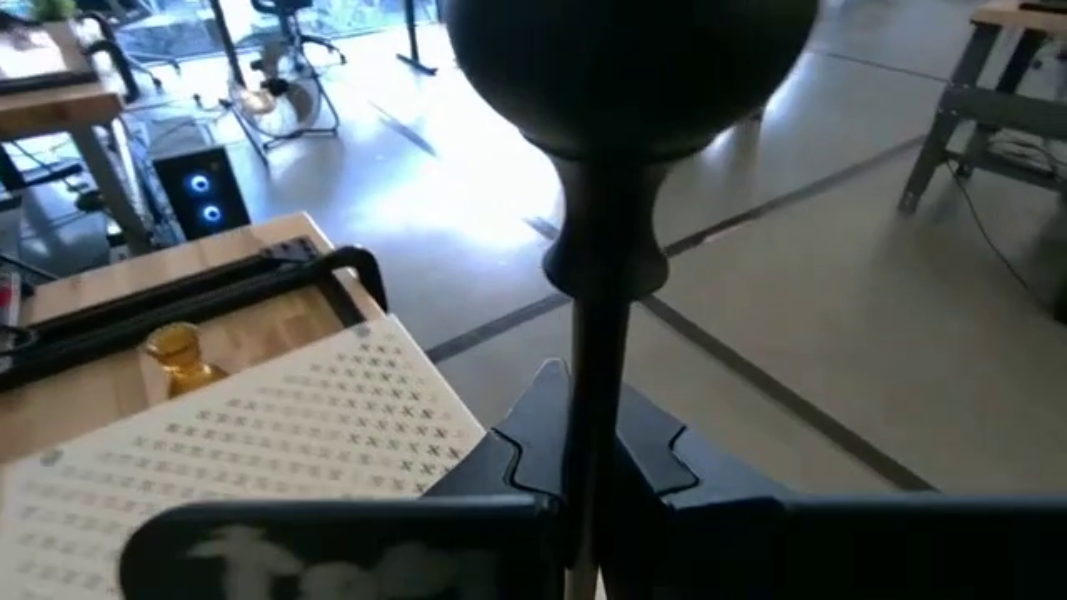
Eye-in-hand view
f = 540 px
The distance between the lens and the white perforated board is 12.0 inches.
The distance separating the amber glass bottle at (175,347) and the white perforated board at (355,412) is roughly 8.6 inches.
